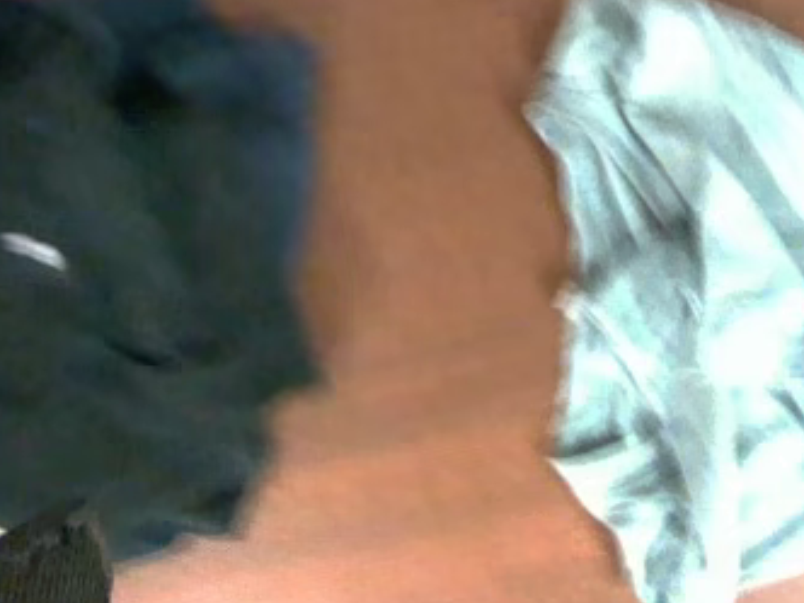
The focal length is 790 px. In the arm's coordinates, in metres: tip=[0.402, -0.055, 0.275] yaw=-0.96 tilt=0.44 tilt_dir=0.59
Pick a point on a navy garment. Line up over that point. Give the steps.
Navy garment: at (15, 165)
Spot straight below the gripper: (486, 317)
Gap right in the picture ~ -0.172 m
Gap up in the picture ~ 0.063 m
Picture right, in the arm's axes = (cos(yaw), sin(yaw)) = (cos(-0.96), sin(-0.96)) = (0.574, -0.819)
Picture up, in the arm's axes = (-sin(yaw), cos(yaw)) = (0.819, 0.574)
Move = gap right * picture right + gap up * picture up = -0.172 * (0.574, -0.819) + 0.063 * (0.819, 0.574) = (-0.047, 0.177) m
Goal = tip + move = (0.402, -0.055) + (-0.047, 0.177) = (0.355, 0.122) m
Distance to move = sqrt((-0.047)**2 + 0.177**2) = 0.183 m
Already lined up (within 0.02 m)? 0.183 >= 0.02, so no
